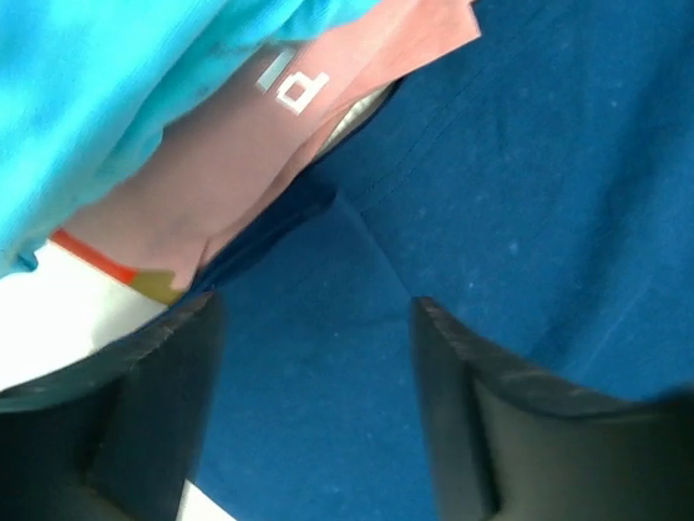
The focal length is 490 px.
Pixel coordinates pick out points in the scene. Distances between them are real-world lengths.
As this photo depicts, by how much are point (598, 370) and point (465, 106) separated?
0.135 metres

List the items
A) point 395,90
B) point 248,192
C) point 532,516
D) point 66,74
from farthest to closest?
1. point 395,90
2. point 248,192
3. point 66,74
4. point 532,516

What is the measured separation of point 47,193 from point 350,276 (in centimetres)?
11.3

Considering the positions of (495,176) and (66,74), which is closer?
(66,74)

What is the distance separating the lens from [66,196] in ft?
0.359

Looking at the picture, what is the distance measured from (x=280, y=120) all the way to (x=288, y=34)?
26 millimetres

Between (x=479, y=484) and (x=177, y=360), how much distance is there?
67mm

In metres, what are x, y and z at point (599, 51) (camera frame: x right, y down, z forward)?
(0.094, -0.078, 0.182)

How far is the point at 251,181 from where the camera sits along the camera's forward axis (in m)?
0.149

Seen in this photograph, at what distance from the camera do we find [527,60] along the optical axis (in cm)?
17.9

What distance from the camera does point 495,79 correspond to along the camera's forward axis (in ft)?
0.588

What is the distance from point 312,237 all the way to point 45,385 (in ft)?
0.387

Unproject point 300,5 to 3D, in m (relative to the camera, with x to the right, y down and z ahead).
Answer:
(-0.011, -0.059, 0.111)

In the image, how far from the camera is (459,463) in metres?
0.094

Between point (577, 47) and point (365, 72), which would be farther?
point (577, 47)

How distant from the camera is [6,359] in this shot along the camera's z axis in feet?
0.599

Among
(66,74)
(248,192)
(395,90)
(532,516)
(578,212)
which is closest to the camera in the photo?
(532,516)

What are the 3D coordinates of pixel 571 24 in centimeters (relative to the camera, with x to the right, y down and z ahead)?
(8.2, -8.6, 17.8)

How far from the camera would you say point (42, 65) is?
0.097 metres

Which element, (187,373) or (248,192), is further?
(248,192)

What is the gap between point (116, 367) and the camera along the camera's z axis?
88 millimetres

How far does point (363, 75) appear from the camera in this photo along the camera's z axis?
0.153 meters

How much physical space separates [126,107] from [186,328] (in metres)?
0.051
